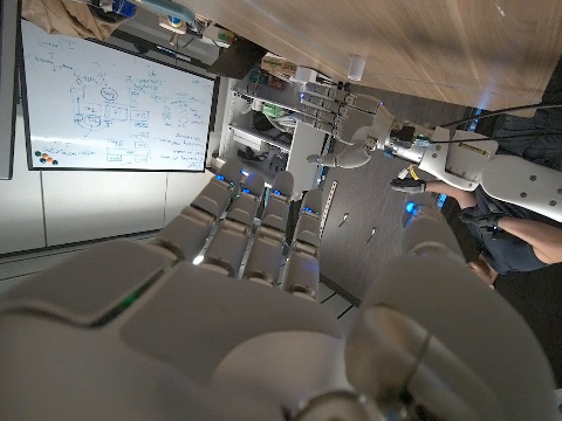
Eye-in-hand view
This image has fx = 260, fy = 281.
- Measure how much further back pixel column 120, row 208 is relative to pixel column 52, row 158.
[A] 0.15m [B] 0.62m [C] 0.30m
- B
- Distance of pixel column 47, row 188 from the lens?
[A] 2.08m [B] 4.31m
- A
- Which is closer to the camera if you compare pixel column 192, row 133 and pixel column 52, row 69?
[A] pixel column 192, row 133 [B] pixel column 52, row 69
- B
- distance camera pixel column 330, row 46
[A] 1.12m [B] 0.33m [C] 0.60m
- C
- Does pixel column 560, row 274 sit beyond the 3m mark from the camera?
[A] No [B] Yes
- A
